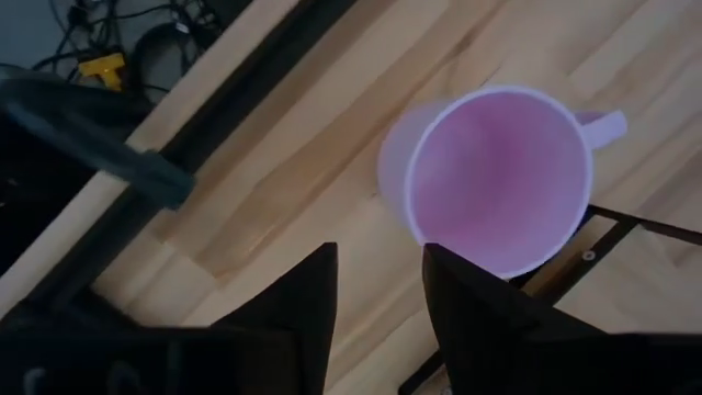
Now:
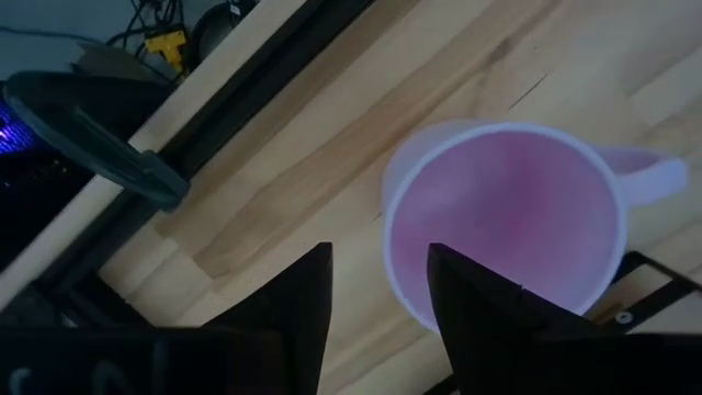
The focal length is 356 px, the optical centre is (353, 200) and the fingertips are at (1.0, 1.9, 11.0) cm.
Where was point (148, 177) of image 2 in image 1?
[153, 174]
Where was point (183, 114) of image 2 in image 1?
[181, 115]
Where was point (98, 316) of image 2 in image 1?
[98, 330]
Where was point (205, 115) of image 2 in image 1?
[203, 113]
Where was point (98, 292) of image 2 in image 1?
[95, 305]
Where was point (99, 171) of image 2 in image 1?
[105, 168]
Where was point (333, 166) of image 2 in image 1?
[328, 154]
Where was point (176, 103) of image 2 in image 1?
[170, 105]
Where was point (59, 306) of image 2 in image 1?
[58, 322]
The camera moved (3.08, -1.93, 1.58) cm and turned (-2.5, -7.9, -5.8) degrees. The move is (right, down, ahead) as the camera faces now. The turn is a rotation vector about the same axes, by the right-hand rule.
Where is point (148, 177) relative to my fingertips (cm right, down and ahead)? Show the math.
Same point in image 1: (153, 174)
Lens distortion: small
With the camera's turn undone = (153, 174) rotated by (2.5, 7.9, 5.8) degrees = (216, 144)
Disparity in x = 216 - 148 = 68 px
Pixels from centre = 216 - 353 = -137 px
Depth = (focal length * move right - pixels from centre * move ahead) / disparity = (356 * 3.08 - (-137) * 1.58) / 68 = (1096.48 - (-216.46)) / 68 = 1312.94 / 68 = 19.3 cm
Right of the camera = (x - centre x) * depth / focal length = (148 - 353) * 19.3 / 356 = -11.1 cm
Down from the camera = (y - centre y) * depth / focal length = (177 - 200) * 19.3 / 356 = -1.2 cm
Offset = (right, down, depth) - fingertips = (-11.1, -1.2, 19.3) - (1.0, 1.9, 11.0) = (-12.1, -3.1, 8.3) cm
Would the fingertips close on that exact spot? no
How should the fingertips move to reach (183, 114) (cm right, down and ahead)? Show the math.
Same point in image 1: (181, 115)
Lens distortion: small
With the camera's turn undone = (181, 115) rotated by (2.5, 7.9, 5.8) degrees = (246, 89)
Disparity in x = 246 - 183 = 63 px
Pixels from centre = 246 - 353 = -107 px
Depth = (focal length * move right - pixels from centre * move ahead) / disparity = (356 * 3.08 - (-107) * 1.58) / 63 = (1096.48 - (-169.06)) / 63 = 1265.54 / 63 = 20.1 cm
Right of the camera = (x - centre x) * depth / focal length = (183 - 353) * 20.1 / 356 = -9.6 cm
Down from the camera = (y - centre y) * depth / focal length = (114 - 200) * 20.1 / 356 = -4.9 cm
Offset = (right, down, depth) - fingertips = (-9.6, -4.9, 20.1) - (1.0, 1.9, 11.0) = (-10.6, -6.8, 9.1) cm
Would the fingertips close on that exact spot? no
